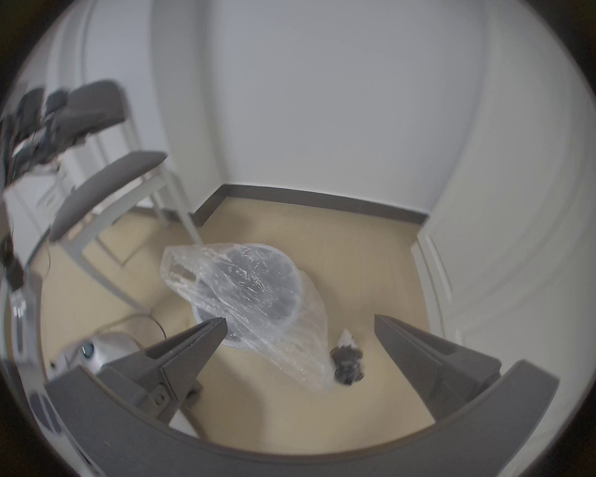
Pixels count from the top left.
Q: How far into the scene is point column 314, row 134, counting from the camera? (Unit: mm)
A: It's about 621 millimetres away.
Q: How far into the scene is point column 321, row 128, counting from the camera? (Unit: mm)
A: It's about 594 millimetres away.
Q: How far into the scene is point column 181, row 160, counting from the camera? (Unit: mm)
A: It's about 531 millimetres away.
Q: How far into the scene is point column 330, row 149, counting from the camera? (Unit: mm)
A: It's about 654 millimetres away.
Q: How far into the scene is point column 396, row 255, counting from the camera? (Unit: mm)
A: It's about 680 millimetres away.
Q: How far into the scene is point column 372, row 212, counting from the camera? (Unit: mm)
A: It's about 839 millimetres away.
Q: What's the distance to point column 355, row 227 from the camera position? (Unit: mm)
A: It's about 794 millimetres away.
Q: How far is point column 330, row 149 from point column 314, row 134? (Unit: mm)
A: Roughly 95 millimetres.
